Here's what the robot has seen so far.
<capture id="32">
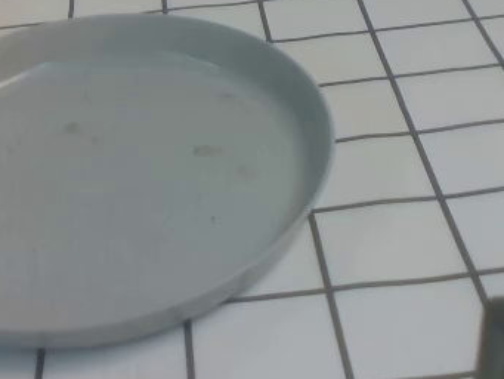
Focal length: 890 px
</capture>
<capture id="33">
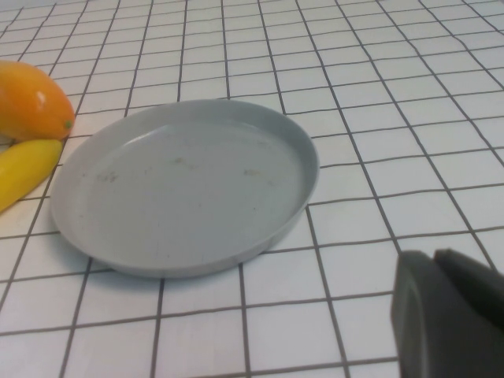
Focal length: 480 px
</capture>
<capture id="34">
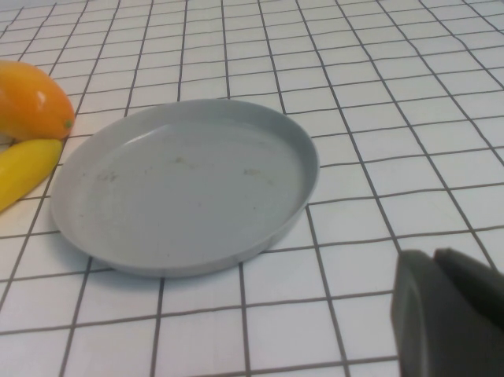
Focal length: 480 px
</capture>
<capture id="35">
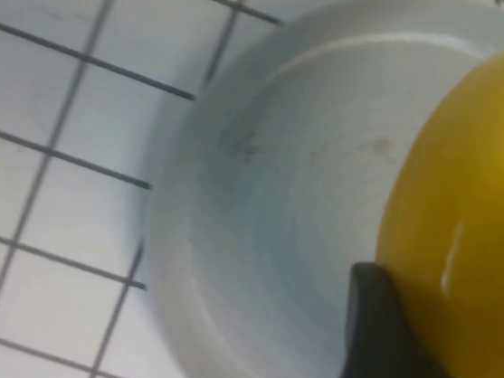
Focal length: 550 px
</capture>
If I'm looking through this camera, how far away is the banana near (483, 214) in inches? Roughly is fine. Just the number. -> 4
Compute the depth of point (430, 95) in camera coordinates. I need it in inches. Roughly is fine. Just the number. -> 9
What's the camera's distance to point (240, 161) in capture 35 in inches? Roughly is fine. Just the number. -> 9
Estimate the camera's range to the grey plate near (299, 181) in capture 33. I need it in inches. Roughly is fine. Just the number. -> 14
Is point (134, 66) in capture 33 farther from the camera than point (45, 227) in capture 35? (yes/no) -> yes
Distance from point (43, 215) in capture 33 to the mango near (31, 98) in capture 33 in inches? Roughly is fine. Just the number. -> 4
